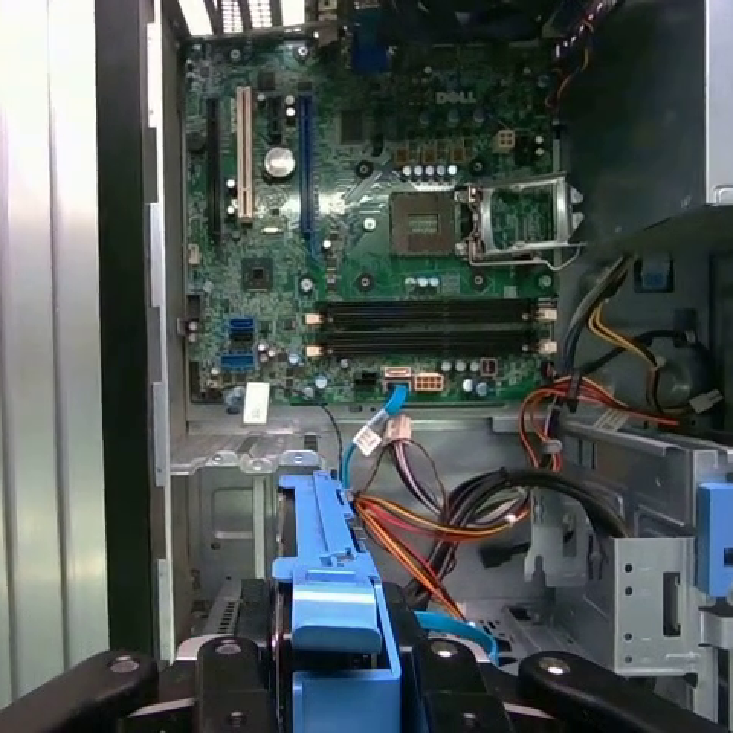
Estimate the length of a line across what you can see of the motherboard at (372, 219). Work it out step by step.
Actual size ~ 22.6 cm
Endpoints: (371, 402), (373, 58)
Apparent size = sqrt((373 - 371)**2 + (402 - 58)**2) = 344 px
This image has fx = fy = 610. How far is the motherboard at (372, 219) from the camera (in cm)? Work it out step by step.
Depth = focal length * actual size / apparent size = 610 * 22.6 / 344 = 40.1 cm
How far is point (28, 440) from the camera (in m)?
0.433
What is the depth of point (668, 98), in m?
0.281
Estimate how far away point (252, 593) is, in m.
0.140
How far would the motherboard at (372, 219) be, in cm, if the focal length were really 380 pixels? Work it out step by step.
Depth = focal length * actual size / apparent size = 380 * 22.6 / 344 = 25.0 cm
